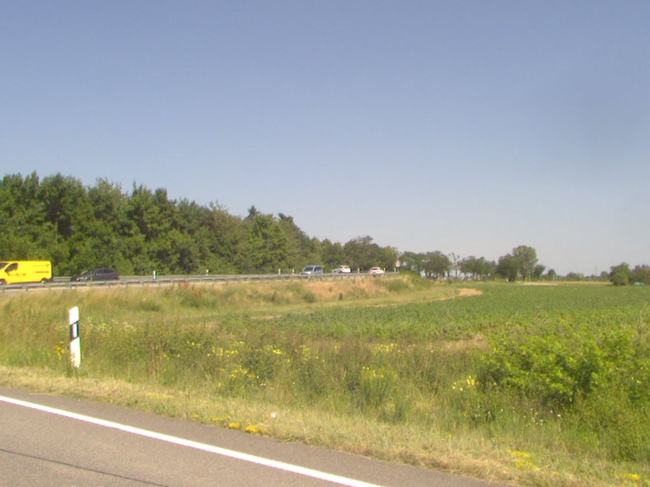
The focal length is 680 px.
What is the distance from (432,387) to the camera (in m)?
9.83

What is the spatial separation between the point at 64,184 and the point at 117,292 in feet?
90.7

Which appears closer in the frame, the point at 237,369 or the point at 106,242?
the point at 237,369

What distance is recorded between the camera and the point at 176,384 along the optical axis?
1099 centimetres

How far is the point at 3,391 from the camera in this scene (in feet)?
28.1

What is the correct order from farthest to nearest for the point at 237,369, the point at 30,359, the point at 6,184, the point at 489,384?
the point at 6,184 > the point at 30,359 > the point at 237,369 > the point at 489,384

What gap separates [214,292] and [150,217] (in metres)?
21.1

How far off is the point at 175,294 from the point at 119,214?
23.2 meters

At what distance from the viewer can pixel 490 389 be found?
9.54m

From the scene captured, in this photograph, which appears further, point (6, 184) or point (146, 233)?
point (146, 233)

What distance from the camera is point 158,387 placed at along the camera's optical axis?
1066 centimetres

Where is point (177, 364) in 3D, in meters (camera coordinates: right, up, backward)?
(-2.60, -2.04, -11.89)

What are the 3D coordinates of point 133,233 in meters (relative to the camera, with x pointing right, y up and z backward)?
(-20.02, 1.00, -70.64)

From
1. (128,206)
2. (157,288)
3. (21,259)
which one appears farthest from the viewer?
(128,206)

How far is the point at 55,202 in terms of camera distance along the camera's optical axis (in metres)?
68.0

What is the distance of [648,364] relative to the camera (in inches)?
366

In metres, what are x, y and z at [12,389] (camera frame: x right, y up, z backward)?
(-4.11, -1.84, -8.82)

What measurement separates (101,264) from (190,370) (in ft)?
186

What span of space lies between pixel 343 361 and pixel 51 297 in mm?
30065

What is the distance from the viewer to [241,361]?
12.2 metres

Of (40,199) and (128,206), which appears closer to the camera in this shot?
(40,199)

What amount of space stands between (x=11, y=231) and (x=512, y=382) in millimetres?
56317

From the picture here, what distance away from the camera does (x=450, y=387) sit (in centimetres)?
975
